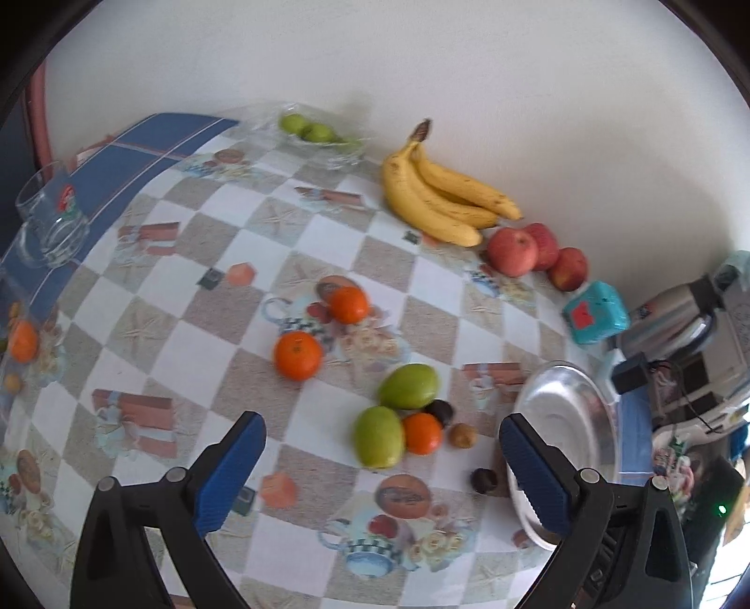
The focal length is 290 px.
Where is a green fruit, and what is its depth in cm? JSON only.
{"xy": [378, 432], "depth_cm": 20.4}
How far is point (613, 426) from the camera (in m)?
0.300
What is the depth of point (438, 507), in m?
0.222
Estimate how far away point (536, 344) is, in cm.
35.2
